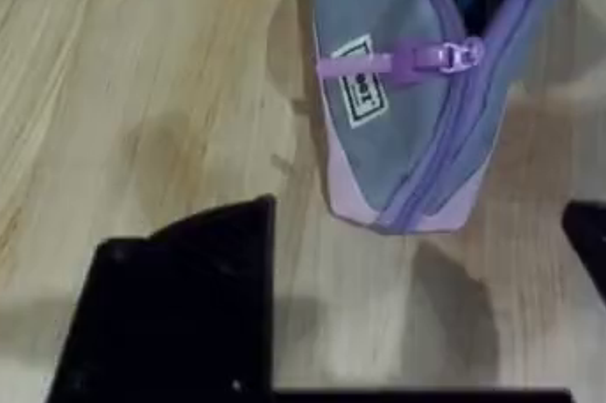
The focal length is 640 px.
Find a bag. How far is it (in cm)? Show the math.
Location: (396, 105)
Endpoints: (311, 36), (534, 36)
Apparent size = 534 - 311 = 223 px
True size ≈ 10.2 cm
Distance = focal length · true size / apparent size = 640 · 10.2 / 223 = 29.3 cm
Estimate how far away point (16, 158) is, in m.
0.317
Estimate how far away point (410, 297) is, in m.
0.318
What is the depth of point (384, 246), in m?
0.325
